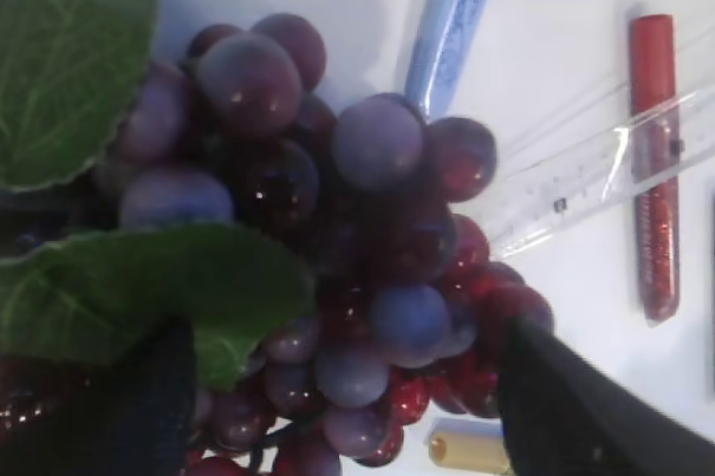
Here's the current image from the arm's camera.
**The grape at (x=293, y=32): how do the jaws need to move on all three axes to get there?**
Left 0.5 inches; up 2.4 inches; forward 1.1 inches

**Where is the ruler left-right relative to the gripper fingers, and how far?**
Right 3.4 inches

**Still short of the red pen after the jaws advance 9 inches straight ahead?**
Nope

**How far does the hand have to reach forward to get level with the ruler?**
~3.9 inches

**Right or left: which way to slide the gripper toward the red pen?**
Right

